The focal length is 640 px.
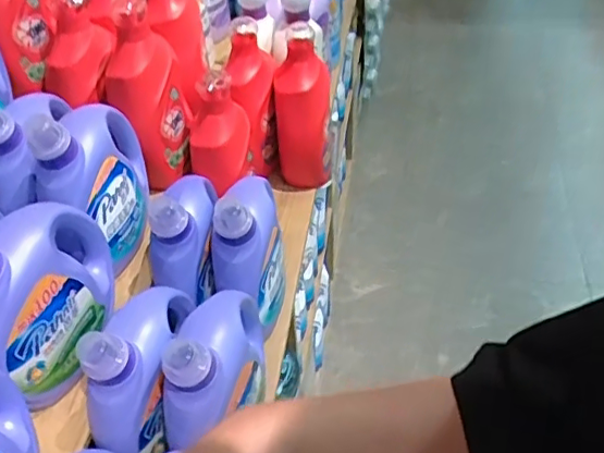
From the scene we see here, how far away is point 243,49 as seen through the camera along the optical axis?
4.391 feet

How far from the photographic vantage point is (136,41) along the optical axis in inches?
42.85

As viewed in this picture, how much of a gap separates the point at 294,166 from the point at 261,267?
0.52 meters

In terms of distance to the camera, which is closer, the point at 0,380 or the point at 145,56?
the point at 0,380

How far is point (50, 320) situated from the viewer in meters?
0.81

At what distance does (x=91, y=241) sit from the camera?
92.1cm

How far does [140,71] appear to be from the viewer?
1115mm

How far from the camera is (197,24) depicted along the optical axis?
130.3 centimetres

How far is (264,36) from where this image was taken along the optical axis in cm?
154.2

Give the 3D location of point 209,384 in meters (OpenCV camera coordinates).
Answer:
(-0.114, 0.195, 0.784)

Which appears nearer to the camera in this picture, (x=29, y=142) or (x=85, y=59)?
(x=29, y=142)

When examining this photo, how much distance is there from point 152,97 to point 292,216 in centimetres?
41.7

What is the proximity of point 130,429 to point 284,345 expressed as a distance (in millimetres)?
399

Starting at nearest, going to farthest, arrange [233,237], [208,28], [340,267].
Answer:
[233,237], [208,28], [340,267]

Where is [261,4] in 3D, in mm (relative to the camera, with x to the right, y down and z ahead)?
(-92, -504, 1460)

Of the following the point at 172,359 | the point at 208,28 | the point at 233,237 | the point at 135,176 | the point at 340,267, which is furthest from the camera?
the point at 340,267

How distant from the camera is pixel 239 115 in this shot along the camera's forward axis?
3.891 ft

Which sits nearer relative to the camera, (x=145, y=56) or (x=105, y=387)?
(x=105, y=387)

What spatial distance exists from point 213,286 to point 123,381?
291 millimetres

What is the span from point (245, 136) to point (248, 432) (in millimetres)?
863

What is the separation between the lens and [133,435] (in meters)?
0.83

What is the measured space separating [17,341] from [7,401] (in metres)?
0.07

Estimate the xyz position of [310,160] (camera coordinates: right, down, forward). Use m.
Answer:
(0.019, -0.148, 1.440)
